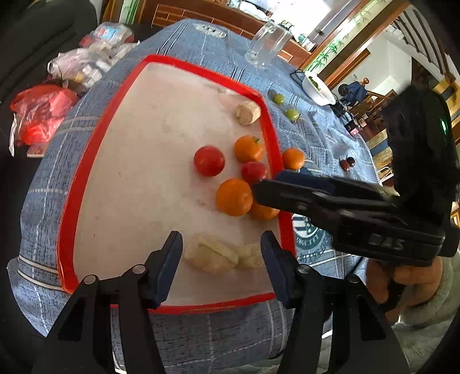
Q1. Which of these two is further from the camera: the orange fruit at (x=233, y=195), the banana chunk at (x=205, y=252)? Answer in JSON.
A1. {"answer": "orange fruit"}

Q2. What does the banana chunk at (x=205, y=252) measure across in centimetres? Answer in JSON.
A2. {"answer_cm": 2.6}

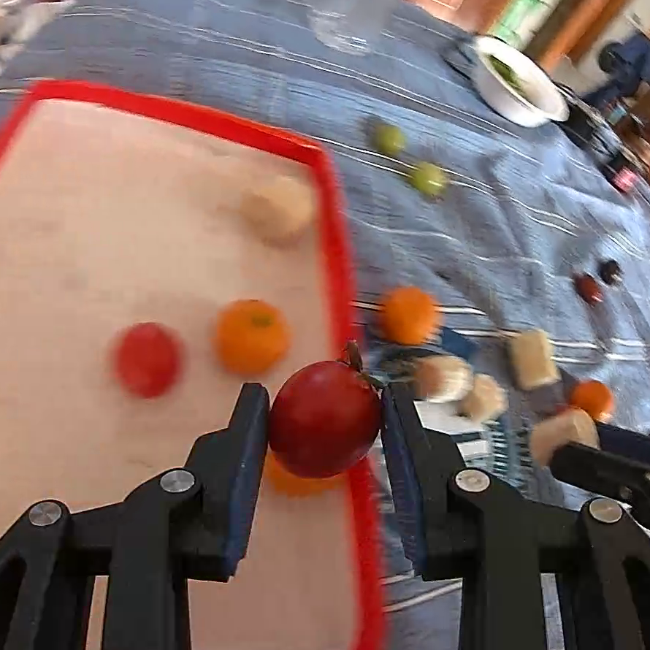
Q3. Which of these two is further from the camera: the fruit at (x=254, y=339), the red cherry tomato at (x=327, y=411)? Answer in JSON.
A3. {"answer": "fruit"}

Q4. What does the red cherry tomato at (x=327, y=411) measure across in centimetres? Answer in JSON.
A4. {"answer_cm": 3.1}

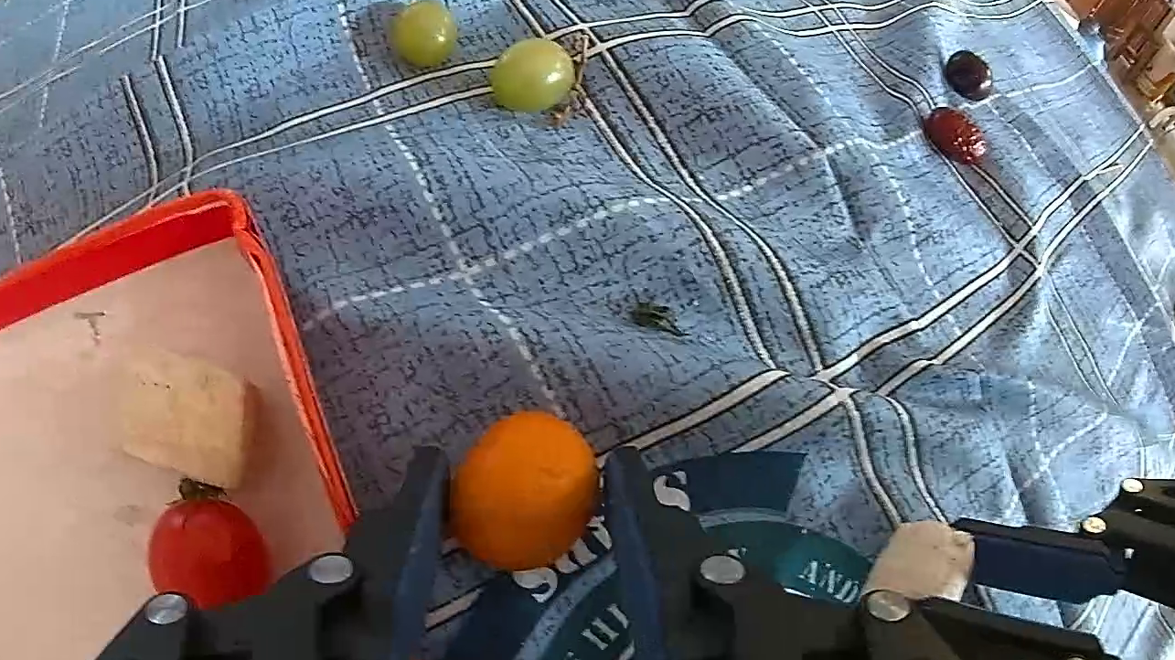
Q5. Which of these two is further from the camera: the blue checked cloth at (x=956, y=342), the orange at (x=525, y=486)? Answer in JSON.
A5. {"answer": "blue checked cloth"}

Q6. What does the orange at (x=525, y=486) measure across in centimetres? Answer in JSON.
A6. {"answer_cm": 2.9}

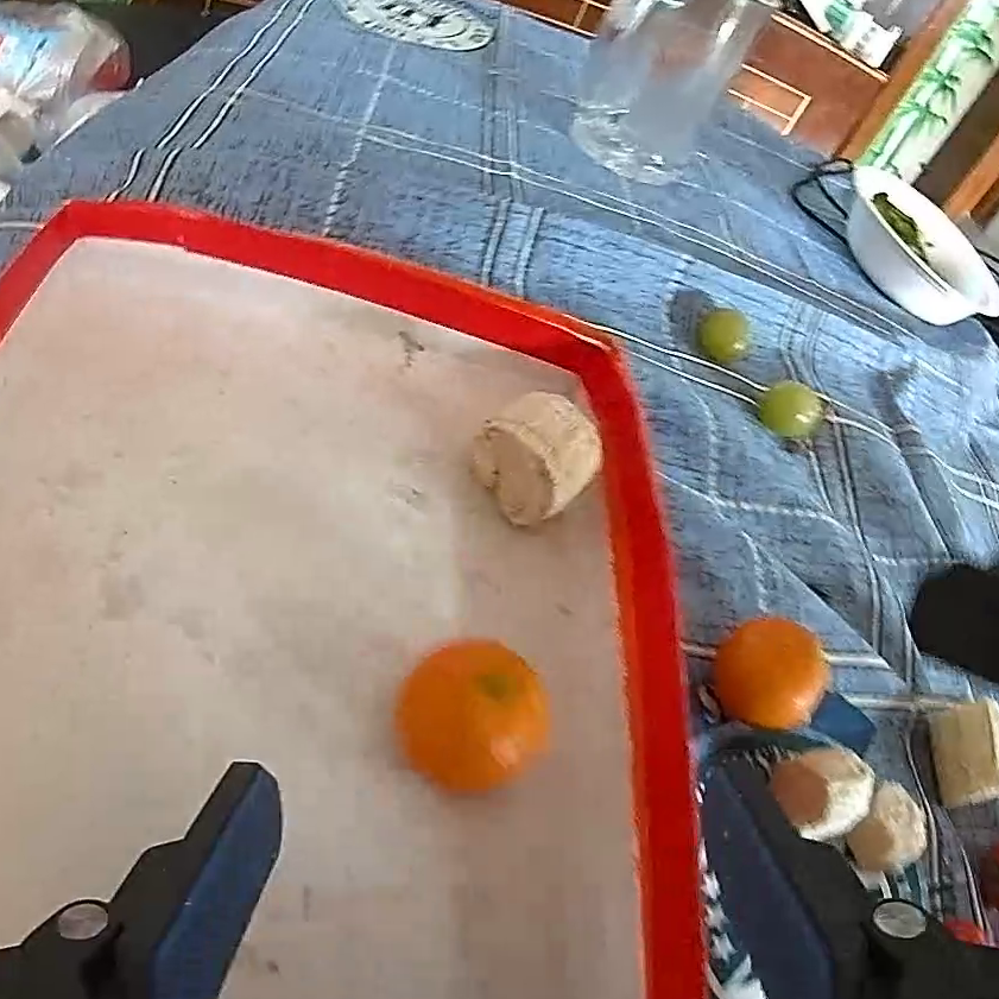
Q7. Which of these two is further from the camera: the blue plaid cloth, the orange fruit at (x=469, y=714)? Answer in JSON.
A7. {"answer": "blue plaid cloth"}

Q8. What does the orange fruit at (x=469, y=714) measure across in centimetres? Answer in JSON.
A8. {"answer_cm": 3.5}

